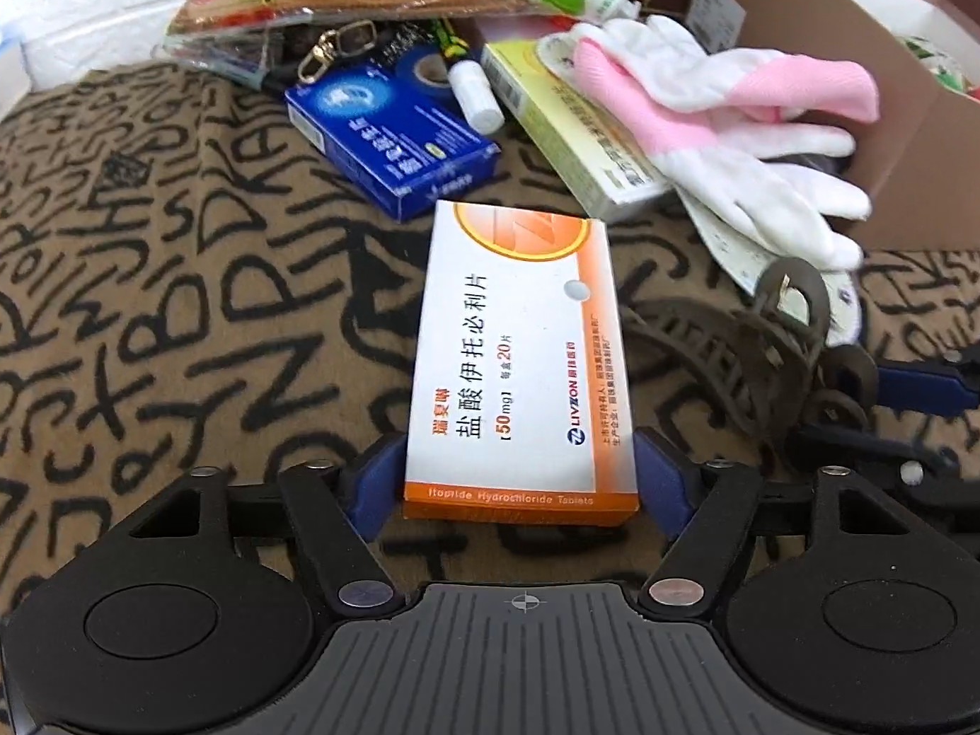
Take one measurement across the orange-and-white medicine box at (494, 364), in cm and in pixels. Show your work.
Actual size: about 6.2 cm
Edges: (416, 358), (625, 375)
Size in the image = sqrt((625 - 416)^2 + (375 - 358)^2) = 210 px
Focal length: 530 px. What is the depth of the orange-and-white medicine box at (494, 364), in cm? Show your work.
Depth = focal length * actual size / size in the image = 530 * 6.2 / 210 = 15.6 cm
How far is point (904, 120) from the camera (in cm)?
19.3
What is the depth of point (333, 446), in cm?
16.4
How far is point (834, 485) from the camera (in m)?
0.084
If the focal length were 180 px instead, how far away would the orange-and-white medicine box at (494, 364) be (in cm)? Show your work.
Depth = focal length * actual size / size in the image = 180 * 6.2 / 210 = 5.3 cm
